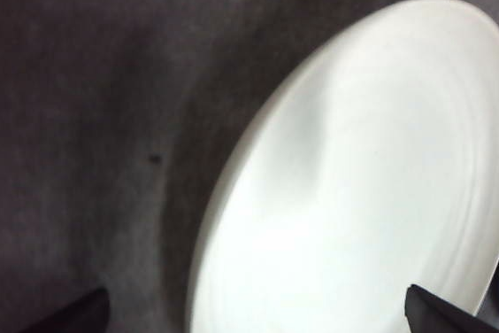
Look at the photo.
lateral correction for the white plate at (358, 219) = 0.045 m right
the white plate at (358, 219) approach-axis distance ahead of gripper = 0.065 m
